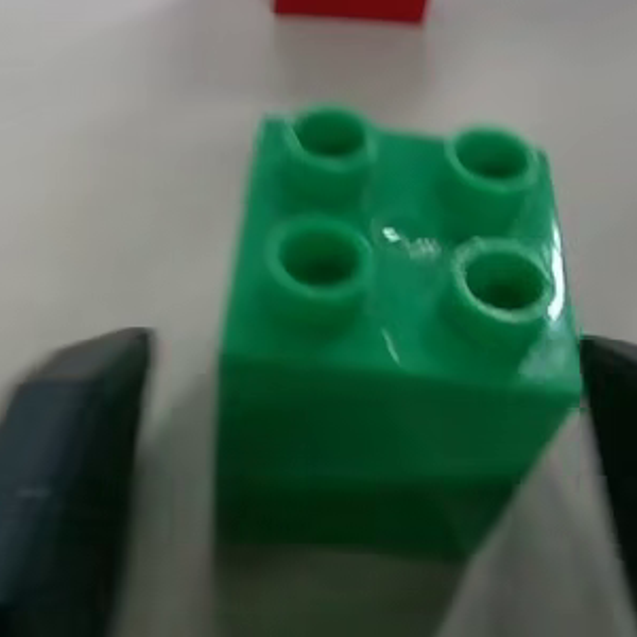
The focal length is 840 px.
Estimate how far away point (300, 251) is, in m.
0.080
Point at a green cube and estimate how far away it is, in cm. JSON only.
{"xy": [400, 374], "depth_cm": 7.5}
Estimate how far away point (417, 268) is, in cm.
8.2
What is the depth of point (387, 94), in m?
0.158
